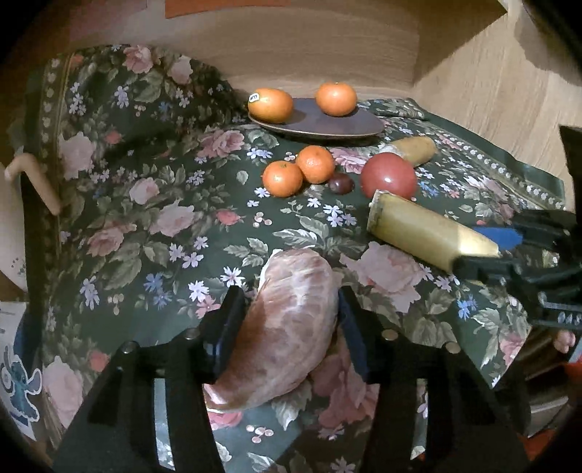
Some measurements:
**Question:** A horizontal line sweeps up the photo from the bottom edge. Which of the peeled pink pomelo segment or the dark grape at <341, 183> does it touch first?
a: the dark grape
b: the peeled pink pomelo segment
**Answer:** b

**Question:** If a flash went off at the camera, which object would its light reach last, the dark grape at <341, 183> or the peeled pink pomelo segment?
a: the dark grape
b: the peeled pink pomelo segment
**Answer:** a

